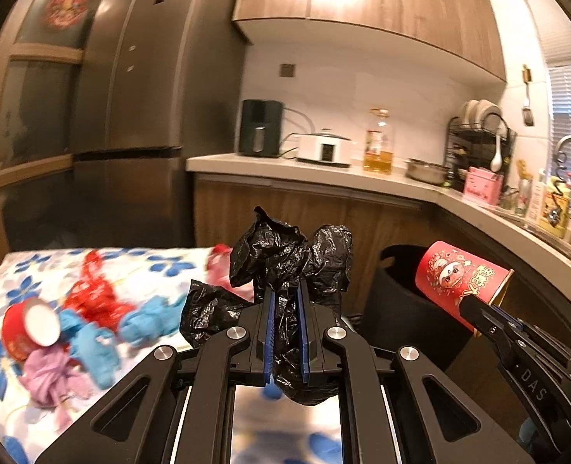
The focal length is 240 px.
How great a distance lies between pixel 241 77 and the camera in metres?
1.174

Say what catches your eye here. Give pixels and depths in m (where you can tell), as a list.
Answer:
- floral tablecloth (30, 263)
- red cup (30, 328)
- crumpled black plastic bag (289, 259): 0.126 m
- red bag (95, 297): 0.203 m
- bin (402, 294): 0.271 m
- purple wad (53, 375)

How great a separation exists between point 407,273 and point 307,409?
353 millimetres

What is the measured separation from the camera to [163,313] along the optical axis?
0.235 meters

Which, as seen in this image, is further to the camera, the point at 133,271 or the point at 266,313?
the point at 133,271

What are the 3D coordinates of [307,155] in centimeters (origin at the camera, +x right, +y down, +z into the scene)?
(10.2, -34.9, 103.6)

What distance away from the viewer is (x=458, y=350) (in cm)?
25.0

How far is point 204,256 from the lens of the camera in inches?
18.42

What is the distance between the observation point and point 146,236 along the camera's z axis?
85.6cm

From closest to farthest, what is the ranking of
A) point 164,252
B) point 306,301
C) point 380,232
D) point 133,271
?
point 306,301, point 133,271, point 164,252, point 380,232

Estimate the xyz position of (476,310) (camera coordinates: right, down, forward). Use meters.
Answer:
(0.130, 0.054, 0.115)

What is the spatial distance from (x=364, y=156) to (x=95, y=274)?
1178 millimetres

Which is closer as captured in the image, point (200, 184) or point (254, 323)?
point (254, 323)

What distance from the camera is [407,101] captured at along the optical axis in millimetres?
1121

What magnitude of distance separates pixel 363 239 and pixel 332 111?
797mm

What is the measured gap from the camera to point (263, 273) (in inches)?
4.79

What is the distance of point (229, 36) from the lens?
85.8cm

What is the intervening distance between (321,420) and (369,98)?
1.446m
